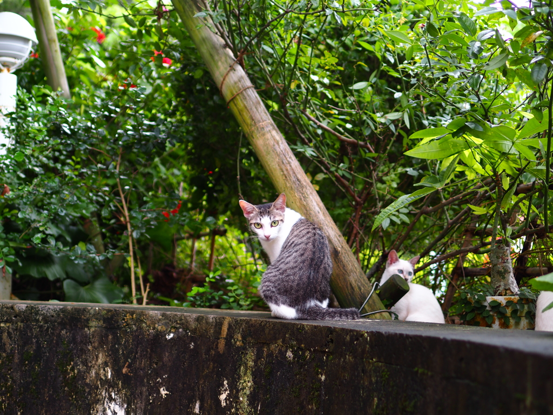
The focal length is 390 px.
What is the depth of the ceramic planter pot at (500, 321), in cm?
165.4
